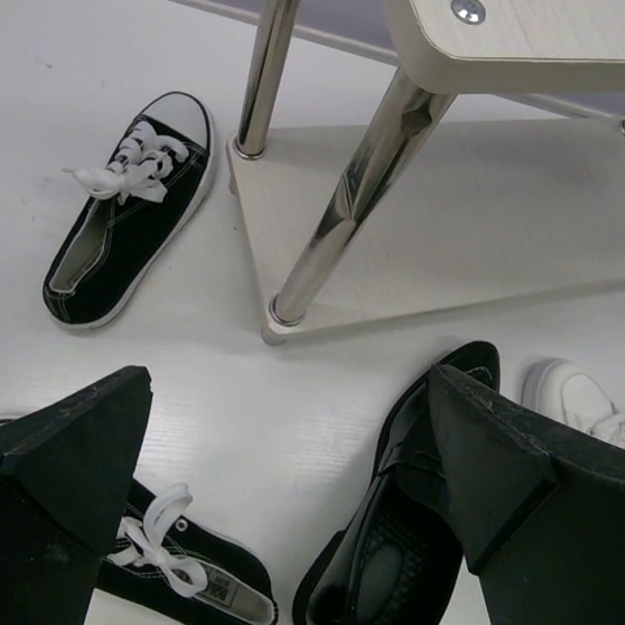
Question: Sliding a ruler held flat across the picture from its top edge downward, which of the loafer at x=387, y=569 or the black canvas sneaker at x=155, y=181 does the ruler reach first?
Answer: the black canvas sneaker

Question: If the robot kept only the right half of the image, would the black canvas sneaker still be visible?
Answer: no

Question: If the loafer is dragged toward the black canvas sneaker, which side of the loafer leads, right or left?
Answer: left

